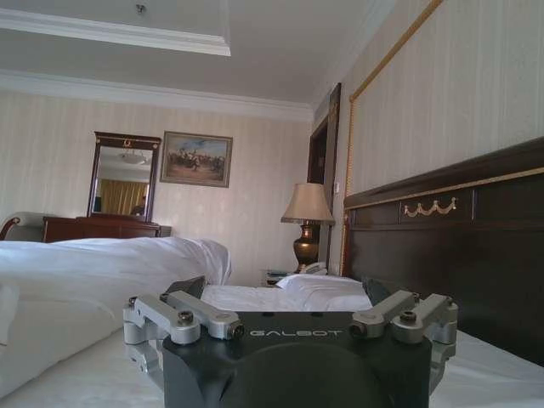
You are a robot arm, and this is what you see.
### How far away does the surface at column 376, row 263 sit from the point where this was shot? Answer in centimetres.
That's 164.7 centimetres.

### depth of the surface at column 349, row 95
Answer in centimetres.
248.5 centimetres or so.

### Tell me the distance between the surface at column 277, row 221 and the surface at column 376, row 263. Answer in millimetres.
Approximately 2168 millimetres.

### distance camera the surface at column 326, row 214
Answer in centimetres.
It's roughly 246.7 centimetres from the lens.

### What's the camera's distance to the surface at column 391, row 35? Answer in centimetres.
Somewhere near 182.4 centimetres.

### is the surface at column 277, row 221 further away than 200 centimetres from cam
yes

